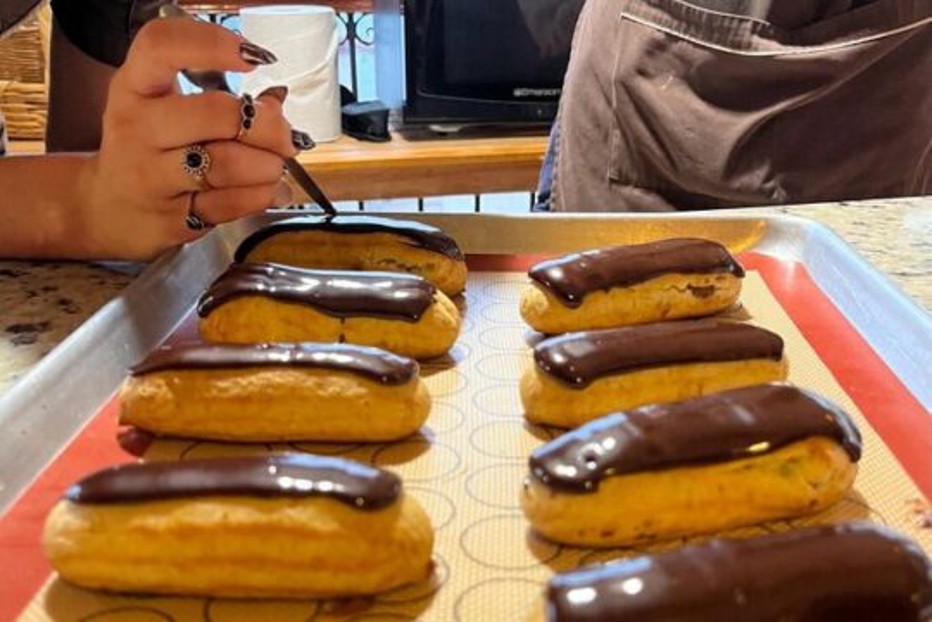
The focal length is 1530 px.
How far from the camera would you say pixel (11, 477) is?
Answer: Looks like 21.1 inches.
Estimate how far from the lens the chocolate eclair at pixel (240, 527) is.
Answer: Maybe 19.6 inches.
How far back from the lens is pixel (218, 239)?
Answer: 28.5 inches.
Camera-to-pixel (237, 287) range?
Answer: About 24.9 inches.
